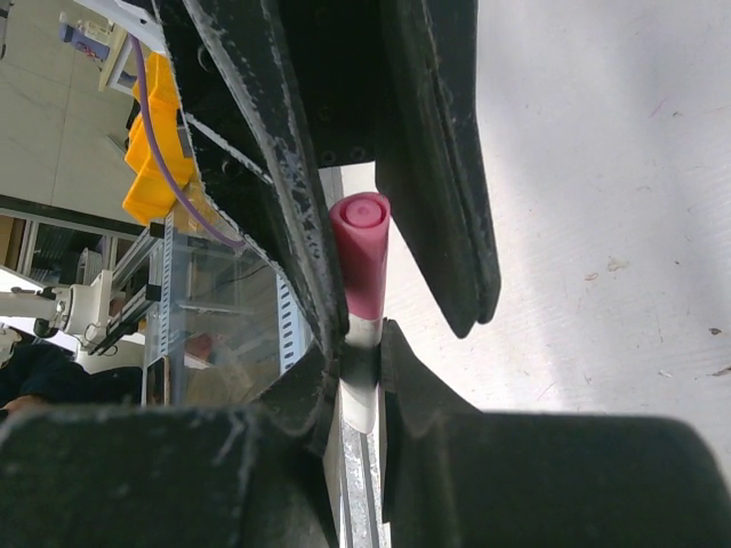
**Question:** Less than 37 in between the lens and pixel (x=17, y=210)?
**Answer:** Nope.

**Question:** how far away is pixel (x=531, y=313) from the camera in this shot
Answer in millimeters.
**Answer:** 264 mm.

